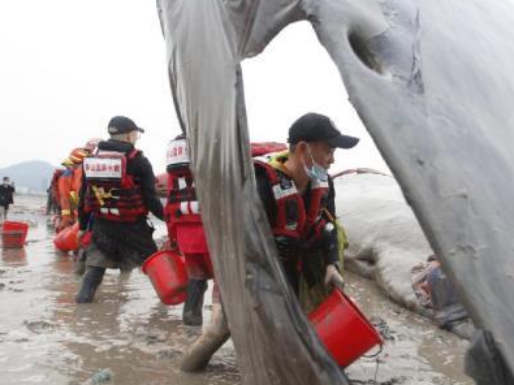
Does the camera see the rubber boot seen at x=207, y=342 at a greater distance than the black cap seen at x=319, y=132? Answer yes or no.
yes
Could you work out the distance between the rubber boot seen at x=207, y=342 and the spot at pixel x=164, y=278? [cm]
73.8cm
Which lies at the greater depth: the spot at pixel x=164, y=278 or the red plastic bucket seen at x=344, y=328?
the spot at pixel x=164, y=278
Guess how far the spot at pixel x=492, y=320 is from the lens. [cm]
102.5cm
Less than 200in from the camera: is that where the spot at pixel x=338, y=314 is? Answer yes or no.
yes
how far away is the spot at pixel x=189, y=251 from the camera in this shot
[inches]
140.1in
